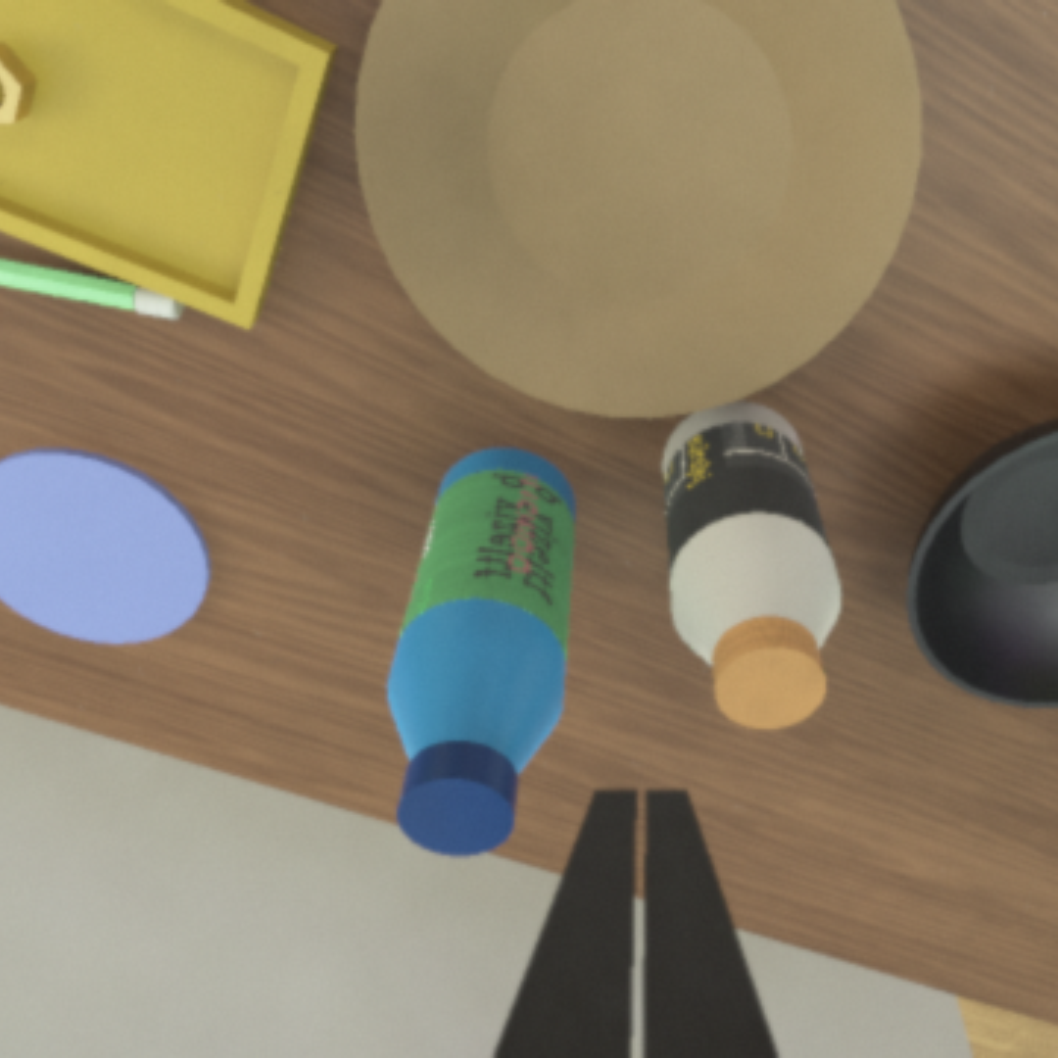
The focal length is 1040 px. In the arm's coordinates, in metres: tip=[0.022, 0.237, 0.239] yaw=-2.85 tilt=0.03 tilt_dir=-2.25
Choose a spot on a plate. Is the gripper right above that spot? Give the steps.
Plate: pixel (639, 186)
Spot straight below the gripper: (629, 182)
Gap right in the picture ≈ 0.003 m
Gap up in the picture ≈ -0.001 m
Picture right, in the arm's axes = (cos(yaw), sin(yaw)) = (cos(-2.85), sin(-2.85)) = (-0.958, -0.287)
Picture up, in the arm's axes = (-sin(yaw), cos(yaw)) = (0.287, -0.958)
Move = gap right × picture right + gap up × picture up = 0.003 × (-0.958, -0.287) + (-0.001) × (0.287, -0.958) = (-0.003, 0.000) m
Target = tip + move = (0.022, 0.237) + (-0.003, 0.000) = (0.019, 0.237) m
Length of the move = √((-0.003)² + 0.000²) = 0.003 m
Lined up (within 0.02 m)? 0.003 < 0.02, so yes
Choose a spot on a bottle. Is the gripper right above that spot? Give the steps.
Bottle: pixel (750, 562)
Spot straight below the gripper: (629, 182)
Gap right in the picture ≈ 0.034 m
Gap up in the picture ≈ -0.080 m
Picture right, in the arm's axes = (cos(yaw), sin(yaw)) = (cos(-2.85), sin(-2.85)) = (-0.958, -0.287)
Picture up, in the arm's axes = (-sin(yaw), cos(yaw)) = (0.287, -0.958)
Move = gap right × picture right + gap up × picture up = 0.034 × (-0.958, -0.287) + (-0.080) × (0.287, -0.958) = (-0.056, 0.067) m
Target = tip + move = (0.022, 0.237) + (-0.056, 0.067) = (-0.034, 0.304) m
Length of the move = √((-0.056)² + 0.067²) = 0.087 m
Lined up (within 0.02 m)? 0.087 ≥ 0.02, so no
